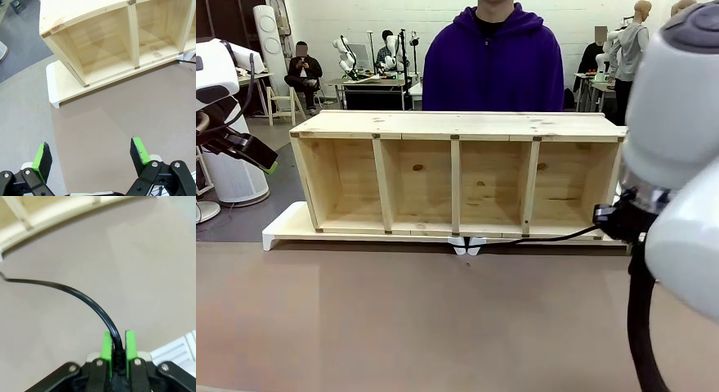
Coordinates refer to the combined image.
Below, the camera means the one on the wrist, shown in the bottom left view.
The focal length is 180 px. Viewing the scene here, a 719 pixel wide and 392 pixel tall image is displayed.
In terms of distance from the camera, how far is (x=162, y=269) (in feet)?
1.46

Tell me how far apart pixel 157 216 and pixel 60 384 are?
525 mm

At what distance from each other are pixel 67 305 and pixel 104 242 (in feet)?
0.65

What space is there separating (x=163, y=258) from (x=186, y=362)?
365 millimetres

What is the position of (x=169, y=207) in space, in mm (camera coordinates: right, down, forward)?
(224, -280, 485)

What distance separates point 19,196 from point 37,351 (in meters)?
0.40

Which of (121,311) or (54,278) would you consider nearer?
(121,311)

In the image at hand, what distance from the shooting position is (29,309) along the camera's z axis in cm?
44.4

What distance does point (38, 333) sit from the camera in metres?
0.43

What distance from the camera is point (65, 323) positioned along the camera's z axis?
1.411 ft

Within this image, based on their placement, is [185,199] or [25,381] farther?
[185,199]

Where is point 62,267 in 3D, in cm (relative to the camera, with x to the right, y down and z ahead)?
(-9.6, -7.2, 46.1)

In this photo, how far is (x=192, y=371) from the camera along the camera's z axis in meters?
0.49

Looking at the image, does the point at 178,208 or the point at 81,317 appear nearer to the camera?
the point at 81,317

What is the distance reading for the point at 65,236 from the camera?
1.575ft

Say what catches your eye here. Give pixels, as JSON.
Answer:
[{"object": "long power cable", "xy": [71, 290]}]

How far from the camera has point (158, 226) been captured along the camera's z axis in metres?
0.47

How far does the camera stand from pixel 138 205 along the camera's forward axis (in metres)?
0.49
